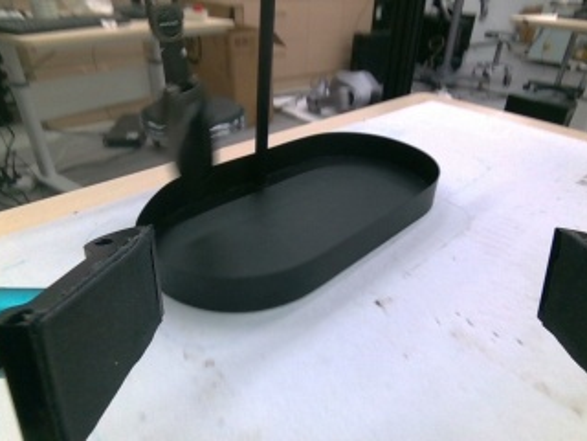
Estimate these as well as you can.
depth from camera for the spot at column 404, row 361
9.0 inches.
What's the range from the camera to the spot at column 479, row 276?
11.5 inches.
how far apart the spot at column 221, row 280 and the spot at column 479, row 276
7.5 inches.
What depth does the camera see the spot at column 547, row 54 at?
148.8 inches.
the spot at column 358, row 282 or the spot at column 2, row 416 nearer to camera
The spot at column 2, row 416.
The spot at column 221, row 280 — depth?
9.5 inches.
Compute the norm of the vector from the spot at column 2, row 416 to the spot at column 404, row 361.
8.1 inches.
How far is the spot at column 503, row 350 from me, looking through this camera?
9.2 inches.
